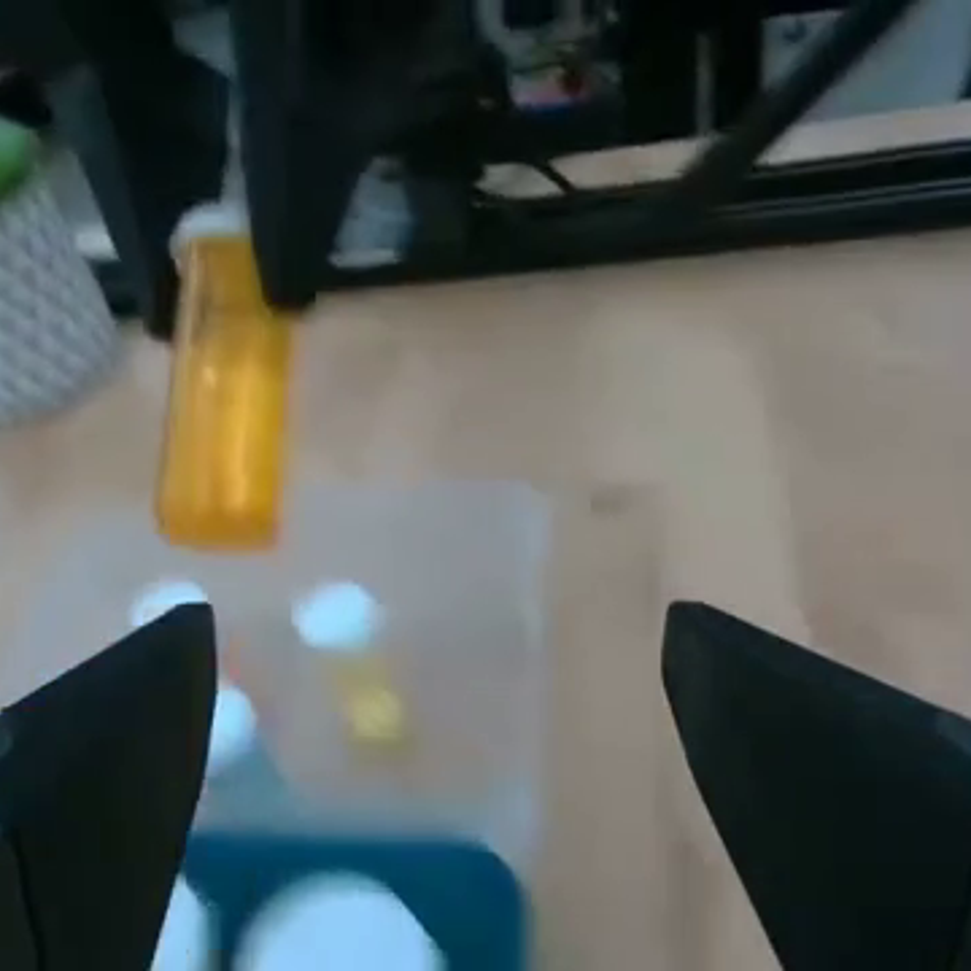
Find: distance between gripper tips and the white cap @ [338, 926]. approx. 4.8 inches
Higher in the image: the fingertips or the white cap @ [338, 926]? the fingertips
